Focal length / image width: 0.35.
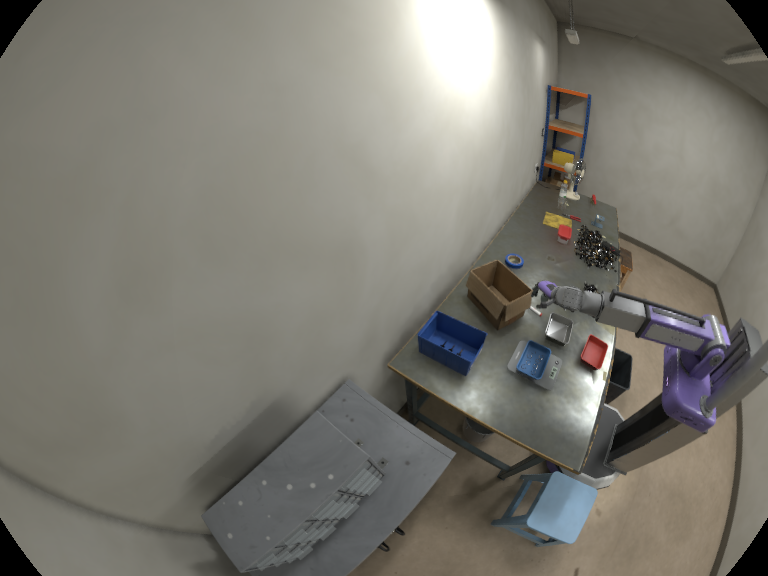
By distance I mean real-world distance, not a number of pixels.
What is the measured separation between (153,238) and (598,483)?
2.04 meters

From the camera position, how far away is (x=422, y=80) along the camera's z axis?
0.62 m

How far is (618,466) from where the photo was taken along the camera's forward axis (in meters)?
0.85

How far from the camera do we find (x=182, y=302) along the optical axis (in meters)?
0.39

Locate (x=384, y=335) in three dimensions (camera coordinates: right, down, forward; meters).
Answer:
(0.002, 0.183, 1.026)

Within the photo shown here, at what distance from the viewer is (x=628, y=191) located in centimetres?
234.3

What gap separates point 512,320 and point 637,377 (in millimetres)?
1649

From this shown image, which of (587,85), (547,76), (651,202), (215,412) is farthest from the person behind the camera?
(651,202)

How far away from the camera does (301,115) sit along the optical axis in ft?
1.39

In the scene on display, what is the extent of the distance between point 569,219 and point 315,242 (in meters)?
2.04

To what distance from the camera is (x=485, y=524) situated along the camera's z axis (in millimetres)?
1040

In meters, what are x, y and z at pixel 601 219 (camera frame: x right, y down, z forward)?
(1.721, -0.542, 1.599)

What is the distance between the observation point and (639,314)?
0.56 meters

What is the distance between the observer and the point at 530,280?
1329mm

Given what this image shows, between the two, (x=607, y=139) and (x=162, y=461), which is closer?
(x=162, y=461)

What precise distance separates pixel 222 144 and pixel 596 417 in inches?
54.60

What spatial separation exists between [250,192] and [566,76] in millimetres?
3834

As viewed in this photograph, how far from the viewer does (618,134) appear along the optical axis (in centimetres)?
203.2

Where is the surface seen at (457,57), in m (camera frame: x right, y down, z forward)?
(0.258, -0.810, 0.679)

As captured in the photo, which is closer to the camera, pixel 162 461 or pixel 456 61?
pixel 162 461

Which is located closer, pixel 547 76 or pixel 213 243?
pixel 213 243

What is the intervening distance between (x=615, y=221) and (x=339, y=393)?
252.3 centimetres

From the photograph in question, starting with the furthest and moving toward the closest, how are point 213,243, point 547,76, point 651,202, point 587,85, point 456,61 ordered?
1. point 651,202
2. point 587,85
3. point 547,76
4. point 456,61
5. point 213,243
